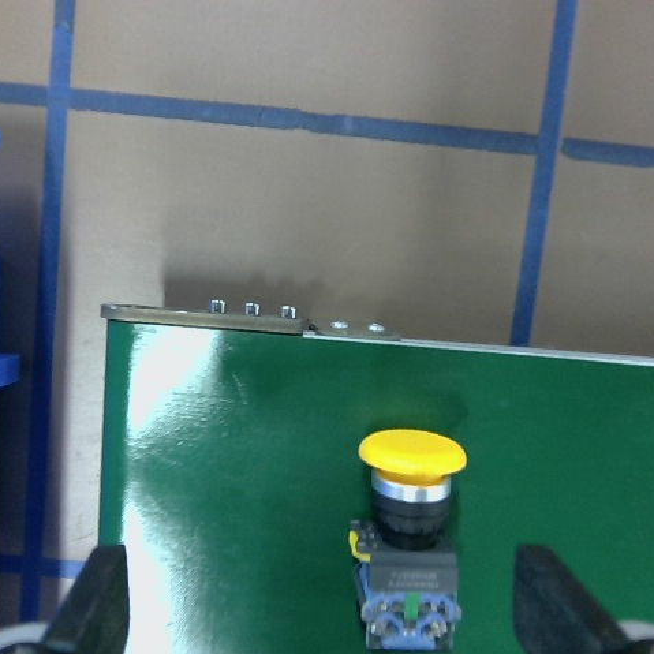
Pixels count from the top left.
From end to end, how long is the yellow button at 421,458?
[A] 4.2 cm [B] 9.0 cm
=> [A]
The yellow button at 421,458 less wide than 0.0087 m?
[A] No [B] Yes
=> [A]
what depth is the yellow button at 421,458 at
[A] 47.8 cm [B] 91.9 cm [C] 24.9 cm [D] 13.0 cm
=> [C]
